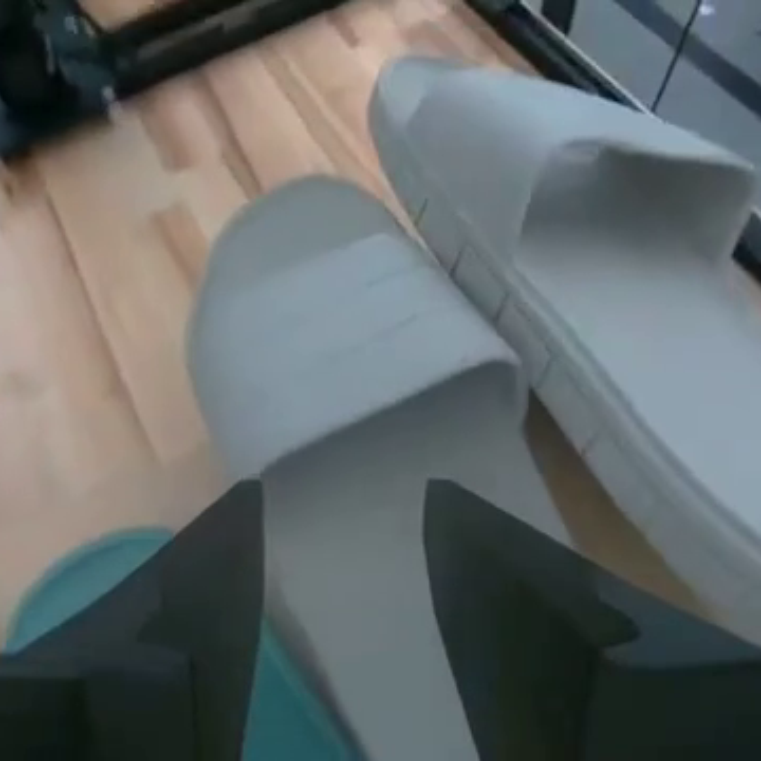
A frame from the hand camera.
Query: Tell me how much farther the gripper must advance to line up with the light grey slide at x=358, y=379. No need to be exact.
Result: 90 millimetres
